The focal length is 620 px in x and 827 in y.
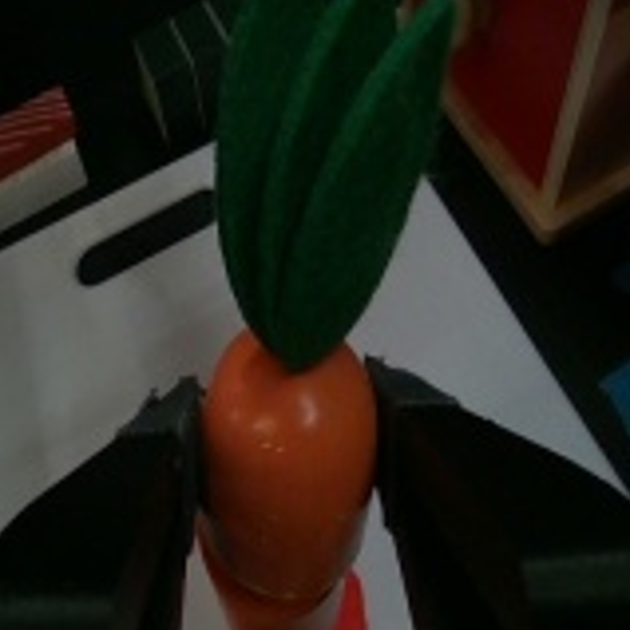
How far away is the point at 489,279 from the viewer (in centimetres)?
31.3

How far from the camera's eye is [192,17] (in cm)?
35.9

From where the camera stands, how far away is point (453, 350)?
295 millimetres

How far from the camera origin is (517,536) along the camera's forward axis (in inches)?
3.16

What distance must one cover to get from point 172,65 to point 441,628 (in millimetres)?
291

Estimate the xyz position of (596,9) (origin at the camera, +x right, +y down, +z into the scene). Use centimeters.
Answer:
(10.9, -8.9, 25.4)

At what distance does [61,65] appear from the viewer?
0.434 meters

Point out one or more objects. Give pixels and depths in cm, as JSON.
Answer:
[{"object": "white cutting board", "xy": [21, 414], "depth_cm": 29.5}]

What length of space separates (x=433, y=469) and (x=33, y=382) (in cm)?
25.9

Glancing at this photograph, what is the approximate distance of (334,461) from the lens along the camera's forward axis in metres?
0.114

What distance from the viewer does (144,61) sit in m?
0.347

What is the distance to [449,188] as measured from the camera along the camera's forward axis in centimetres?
34.4

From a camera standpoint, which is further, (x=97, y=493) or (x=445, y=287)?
(x=445, y=287)

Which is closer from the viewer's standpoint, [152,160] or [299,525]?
[299,525]

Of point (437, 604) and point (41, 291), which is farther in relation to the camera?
point (41, 291)

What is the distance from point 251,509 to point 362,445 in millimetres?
23

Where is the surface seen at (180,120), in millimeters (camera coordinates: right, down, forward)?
(-80, -86, 362)

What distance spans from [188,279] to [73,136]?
9.9 cm
